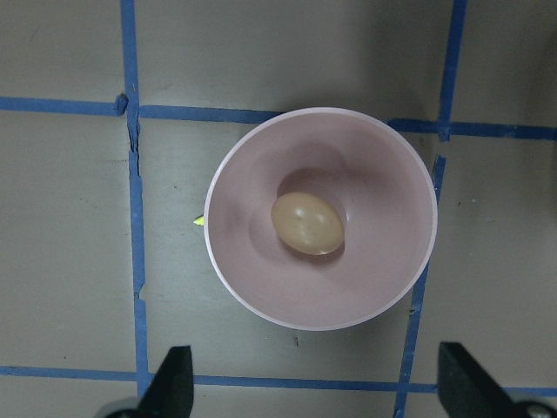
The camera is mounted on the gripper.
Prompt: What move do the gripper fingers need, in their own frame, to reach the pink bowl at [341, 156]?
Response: right 3.3 cm / up 8.3 cm / forward 14.8 cm

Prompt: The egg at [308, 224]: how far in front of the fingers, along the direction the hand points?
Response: 13.0 cm

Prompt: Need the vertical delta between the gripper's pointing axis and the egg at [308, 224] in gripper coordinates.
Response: up 3.4 cm

